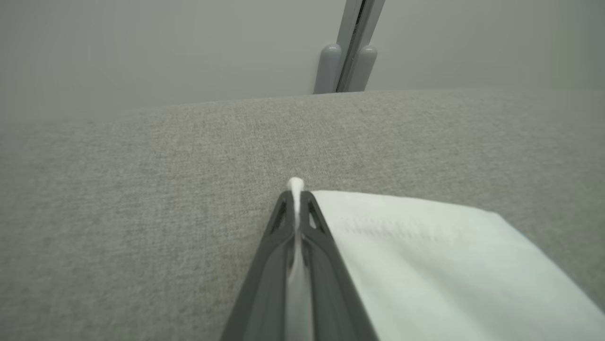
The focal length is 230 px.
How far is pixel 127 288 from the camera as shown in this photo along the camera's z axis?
77 mm

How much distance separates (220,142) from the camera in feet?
0.402

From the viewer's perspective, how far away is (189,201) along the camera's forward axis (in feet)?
0.325

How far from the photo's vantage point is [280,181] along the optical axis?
0.111 metres

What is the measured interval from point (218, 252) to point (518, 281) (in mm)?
129

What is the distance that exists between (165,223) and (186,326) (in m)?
0.040

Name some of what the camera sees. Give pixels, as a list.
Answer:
- narrow metal post [347, 48]

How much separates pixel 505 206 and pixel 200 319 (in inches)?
5.90

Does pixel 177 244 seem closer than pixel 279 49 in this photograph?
Yes

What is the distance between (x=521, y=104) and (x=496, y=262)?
0.169m

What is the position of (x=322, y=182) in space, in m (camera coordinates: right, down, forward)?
(0.010, 0.000, 0.113)

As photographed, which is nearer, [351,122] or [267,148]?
[267,148]

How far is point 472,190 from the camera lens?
122 mm

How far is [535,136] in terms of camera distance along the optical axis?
0.529 ft

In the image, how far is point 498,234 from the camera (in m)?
0.110

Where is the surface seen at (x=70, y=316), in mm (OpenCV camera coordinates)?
(-76, 44, 70)

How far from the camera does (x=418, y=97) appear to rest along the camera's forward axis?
17.5 centimetres

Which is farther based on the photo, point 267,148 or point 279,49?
point 279,49
